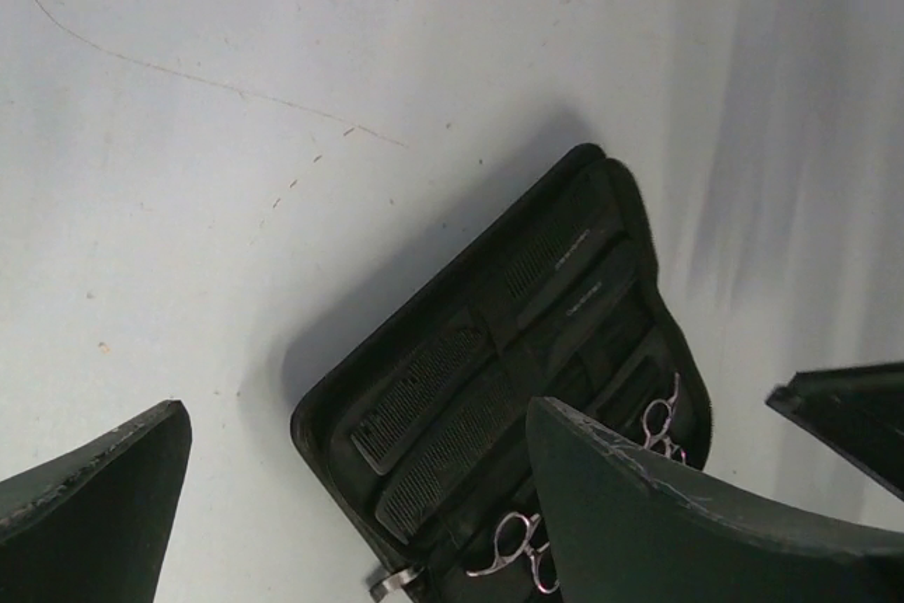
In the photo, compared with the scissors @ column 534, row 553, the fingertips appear higher.
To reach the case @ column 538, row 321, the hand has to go right.
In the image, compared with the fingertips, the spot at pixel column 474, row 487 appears lower.
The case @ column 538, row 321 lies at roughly 30.0cm from the camera.
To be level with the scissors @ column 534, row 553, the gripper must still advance 3.3cm.
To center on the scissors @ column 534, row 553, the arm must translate right.
